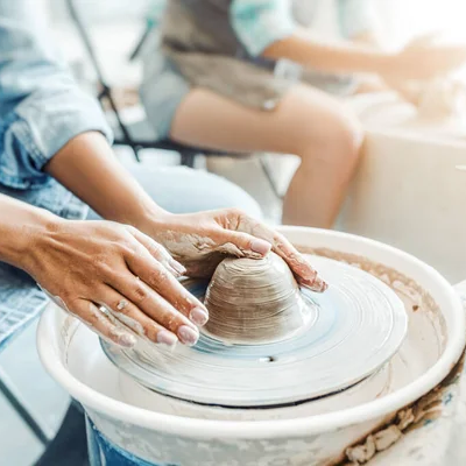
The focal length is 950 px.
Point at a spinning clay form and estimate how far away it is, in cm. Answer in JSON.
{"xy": [255, 301], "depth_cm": 92.5}
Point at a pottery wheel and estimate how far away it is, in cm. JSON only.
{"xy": [286, 362], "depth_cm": 91.1}
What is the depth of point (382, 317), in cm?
97.3
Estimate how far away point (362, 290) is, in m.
1.02
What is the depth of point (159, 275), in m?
0.88
